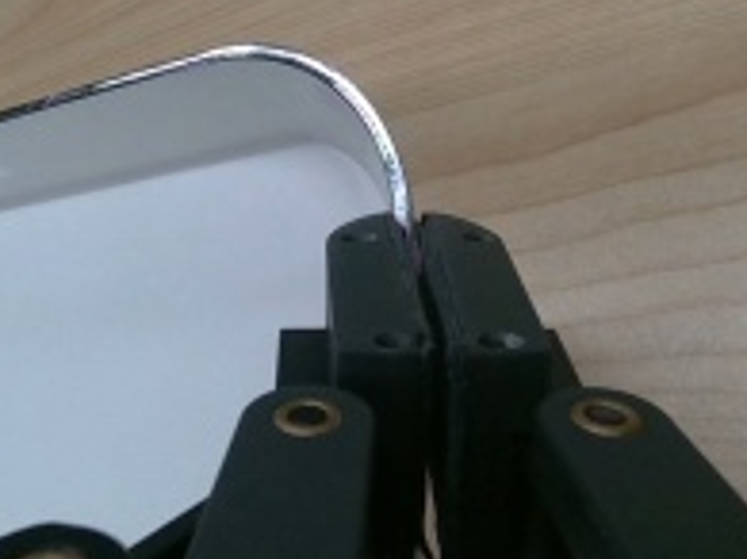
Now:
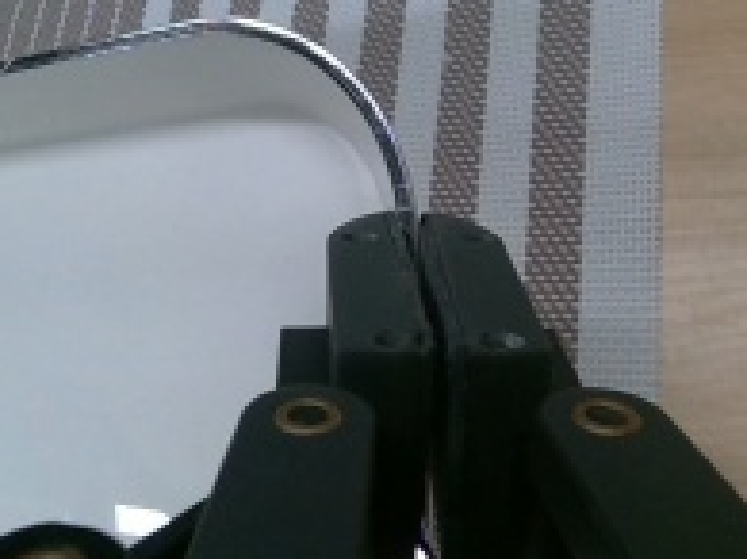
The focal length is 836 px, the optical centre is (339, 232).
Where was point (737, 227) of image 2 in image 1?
out of view
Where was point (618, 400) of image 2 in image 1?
on the gripper
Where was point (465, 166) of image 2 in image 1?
out of view
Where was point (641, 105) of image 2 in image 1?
out of view
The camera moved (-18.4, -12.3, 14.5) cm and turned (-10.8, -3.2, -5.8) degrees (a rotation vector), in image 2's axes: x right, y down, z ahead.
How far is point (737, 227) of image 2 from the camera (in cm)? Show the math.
In image 1: out of view, so can't triangulate
Depth by eye ≈ 15.1 cm
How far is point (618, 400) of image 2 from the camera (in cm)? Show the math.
In image 1: it moves with the camera, so can't triangulate
Depth by eye ≈ 7.4 cm
